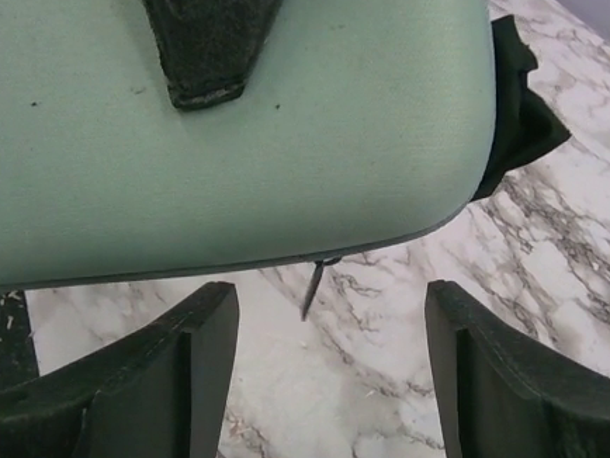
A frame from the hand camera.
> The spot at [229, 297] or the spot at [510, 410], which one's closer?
The spot at [510, 410].
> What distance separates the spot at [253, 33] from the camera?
0.090 meters.
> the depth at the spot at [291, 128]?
0.095 meters.
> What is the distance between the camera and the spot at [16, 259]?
0.107 meters.
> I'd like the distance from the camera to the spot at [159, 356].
0.096 meters.
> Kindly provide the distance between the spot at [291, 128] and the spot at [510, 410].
0.056 meters.
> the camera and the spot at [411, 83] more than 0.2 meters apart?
No.
